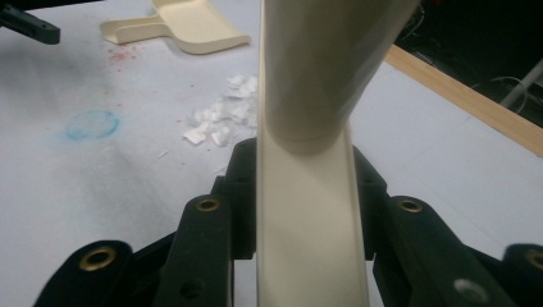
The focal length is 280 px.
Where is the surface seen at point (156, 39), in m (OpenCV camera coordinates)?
(-0.166, -0.167, 0.404)

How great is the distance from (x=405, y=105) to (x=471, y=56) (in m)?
1.552

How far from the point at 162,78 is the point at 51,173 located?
0.524ft

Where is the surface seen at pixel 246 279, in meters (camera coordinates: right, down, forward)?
(-0.018, 0.091, 0.201)

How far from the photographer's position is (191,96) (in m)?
0.328

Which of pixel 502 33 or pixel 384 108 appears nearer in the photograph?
pixel 384 108

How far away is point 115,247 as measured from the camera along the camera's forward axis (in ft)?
0.201

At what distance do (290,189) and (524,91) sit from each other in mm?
1689

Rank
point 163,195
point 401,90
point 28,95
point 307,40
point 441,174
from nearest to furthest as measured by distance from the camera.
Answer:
point 307,40
point 163,195
point 441,174
point 28,95
point 401,90

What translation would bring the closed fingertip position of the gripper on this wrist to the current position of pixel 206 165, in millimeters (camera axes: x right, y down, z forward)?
(-70, 5, 152)

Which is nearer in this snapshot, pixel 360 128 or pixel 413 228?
pixel 413 228

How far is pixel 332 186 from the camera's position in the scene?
80 millimetres

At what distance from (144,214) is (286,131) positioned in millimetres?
188

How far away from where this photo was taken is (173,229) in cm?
22.1

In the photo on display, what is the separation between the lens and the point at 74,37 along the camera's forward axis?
38.8 cm

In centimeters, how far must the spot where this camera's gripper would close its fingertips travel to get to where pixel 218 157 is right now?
17.0

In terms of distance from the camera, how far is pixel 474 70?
151.0cm

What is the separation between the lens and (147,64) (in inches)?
14.21

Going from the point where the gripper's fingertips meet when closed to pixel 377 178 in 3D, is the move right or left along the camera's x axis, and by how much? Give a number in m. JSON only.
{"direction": "right", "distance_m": 0.024}

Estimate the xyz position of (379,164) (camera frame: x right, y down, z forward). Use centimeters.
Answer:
(11.1, 1.1, 28.5)

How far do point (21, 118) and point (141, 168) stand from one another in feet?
0.488

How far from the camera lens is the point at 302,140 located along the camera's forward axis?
0.085m

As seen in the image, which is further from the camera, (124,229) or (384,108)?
(384,108)

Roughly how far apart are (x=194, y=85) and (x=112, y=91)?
0.093 meters

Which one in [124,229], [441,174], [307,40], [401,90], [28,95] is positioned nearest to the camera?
[307,40]

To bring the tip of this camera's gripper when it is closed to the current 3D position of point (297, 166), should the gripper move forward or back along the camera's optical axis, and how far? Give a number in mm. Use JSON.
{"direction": "back", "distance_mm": 29}

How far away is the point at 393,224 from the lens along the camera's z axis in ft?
0.217
